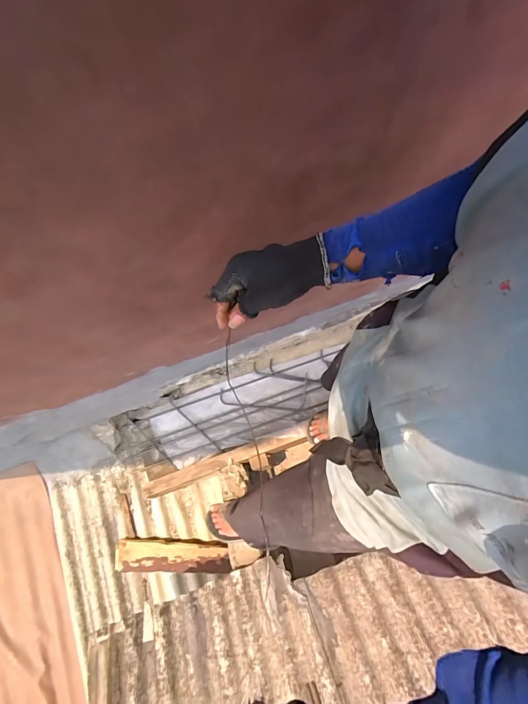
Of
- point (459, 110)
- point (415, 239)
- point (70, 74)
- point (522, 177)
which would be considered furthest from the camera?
point (459, 110)

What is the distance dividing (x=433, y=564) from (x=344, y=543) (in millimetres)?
133

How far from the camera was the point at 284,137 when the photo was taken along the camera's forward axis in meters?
0.366

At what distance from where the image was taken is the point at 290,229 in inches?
20.56

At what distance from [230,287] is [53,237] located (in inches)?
7.57

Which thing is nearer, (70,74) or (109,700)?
(70,74)

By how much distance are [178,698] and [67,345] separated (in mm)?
883

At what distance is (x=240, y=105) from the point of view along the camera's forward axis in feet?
1.031

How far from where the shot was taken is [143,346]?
787mm

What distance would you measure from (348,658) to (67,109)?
3.737ft

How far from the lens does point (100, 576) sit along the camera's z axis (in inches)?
52.97

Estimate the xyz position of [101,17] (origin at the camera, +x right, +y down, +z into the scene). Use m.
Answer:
(-0.100, -0.207, 0.218)

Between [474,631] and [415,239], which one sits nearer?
[415,239]

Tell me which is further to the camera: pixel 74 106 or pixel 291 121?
pixel 291 121

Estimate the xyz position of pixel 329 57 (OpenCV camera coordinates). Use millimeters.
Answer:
(55, -250, 299)

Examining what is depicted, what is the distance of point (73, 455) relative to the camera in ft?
4.459

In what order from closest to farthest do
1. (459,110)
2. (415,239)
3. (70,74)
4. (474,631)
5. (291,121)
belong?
(70,74)
(291,121)
(415,239)
(459,110)
(474,631)

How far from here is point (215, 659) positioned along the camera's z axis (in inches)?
34.81

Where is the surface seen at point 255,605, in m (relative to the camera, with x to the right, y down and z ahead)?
(-0.024, 0.680, 0.947)

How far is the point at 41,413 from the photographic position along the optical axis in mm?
1032

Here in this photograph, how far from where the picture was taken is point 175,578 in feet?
4.270

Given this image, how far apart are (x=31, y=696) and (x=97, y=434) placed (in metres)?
0.981

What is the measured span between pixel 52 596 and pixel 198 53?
5.753 ft
